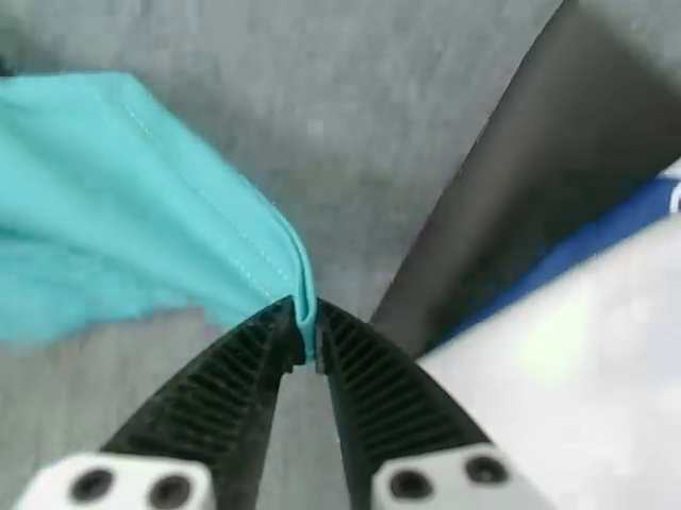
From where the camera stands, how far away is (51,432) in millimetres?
216

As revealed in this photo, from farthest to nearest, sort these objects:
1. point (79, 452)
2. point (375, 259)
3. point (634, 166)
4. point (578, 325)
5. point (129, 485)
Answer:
point (79, 452) > point (375, 259) > point (634, 166) > point (578, 325) > point (129, 485)

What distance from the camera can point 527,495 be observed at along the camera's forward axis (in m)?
0.071

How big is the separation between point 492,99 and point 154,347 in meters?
0.165

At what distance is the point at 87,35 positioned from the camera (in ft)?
0.530

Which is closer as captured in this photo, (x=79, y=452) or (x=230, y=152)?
(x=230, y=152)

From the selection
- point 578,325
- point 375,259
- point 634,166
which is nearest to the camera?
point 578,325

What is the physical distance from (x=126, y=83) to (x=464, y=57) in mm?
113

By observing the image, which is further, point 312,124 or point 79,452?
point 79,452

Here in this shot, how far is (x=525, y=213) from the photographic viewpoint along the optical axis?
15.6 cm

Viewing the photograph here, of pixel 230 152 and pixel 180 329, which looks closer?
pixel 230 152

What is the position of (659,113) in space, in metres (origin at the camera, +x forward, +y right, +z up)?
(0.152, 0.102, 0.043)

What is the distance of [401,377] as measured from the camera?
9.9 cm

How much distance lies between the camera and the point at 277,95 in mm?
170

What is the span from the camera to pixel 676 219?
0.132 metres

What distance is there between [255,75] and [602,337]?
136 millimetres

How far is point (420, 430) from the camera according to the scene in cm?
8.6

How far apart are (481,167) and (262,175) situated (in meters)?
0.078

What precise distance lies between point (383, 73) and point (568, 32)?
0.191 ft

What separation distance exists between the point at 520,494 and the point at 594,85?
0.126m

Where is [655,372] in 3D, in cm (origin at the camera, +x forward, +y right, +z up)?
(13.7, 9.1, -3.5)

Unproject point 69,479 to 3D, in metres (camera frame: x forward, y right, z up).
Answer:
(0.072, -0.039, -0.034)

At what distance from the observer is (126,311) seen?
0.625 feet
